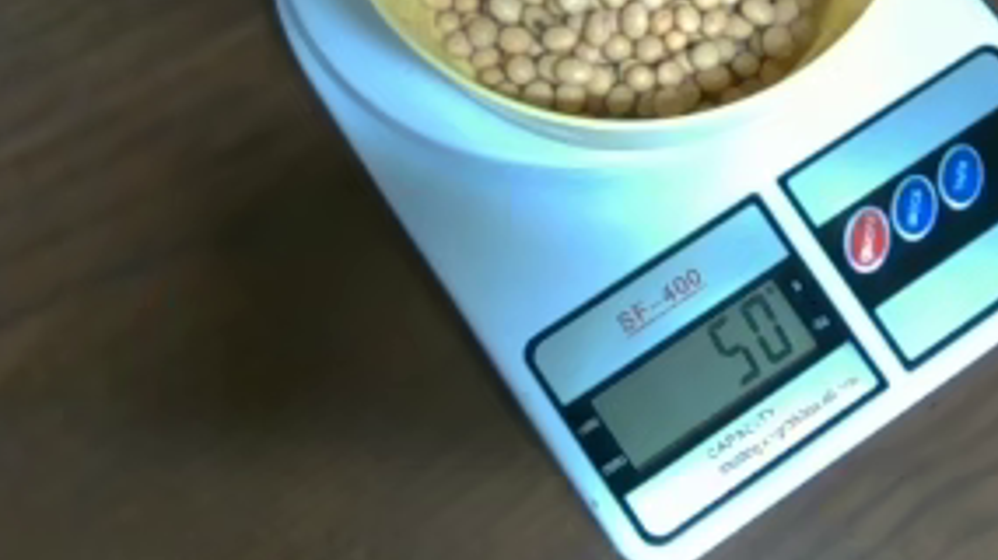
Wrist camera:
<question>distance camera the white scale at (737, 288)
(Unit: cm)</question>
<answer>~27.0 centimeters.</answer>
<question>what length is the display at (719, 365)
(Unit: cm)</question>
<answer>~5.2 centimeters.</answer>
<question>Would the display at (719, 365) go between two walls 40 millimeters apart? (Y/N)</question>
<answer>Y.</answer>
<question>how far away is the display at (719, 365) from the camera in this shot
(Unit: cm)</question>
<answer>~26.7 centimeters.</answer>
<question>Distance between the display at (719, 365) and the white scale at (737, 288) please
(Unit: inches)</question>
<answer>~0.7 inches.</answer>
